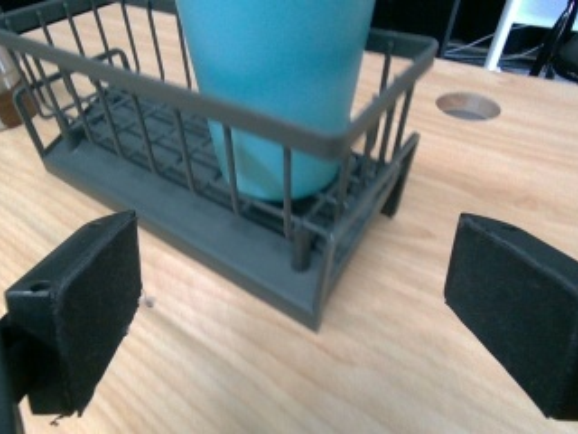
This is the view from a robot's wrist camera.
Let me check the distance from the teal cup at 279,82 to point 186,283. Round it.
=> 12 cm
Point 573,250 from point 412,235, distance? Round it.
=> 8 cm
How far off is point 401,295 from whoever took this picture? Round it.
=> 20 cm
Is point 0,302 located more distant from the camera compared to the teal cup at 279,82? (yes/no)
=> yes
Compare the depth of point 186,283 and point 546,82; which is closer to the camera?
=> point 186,283
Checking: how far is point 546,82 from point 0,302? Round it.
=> 45 cm
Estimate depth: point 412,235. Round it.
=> 23 cm
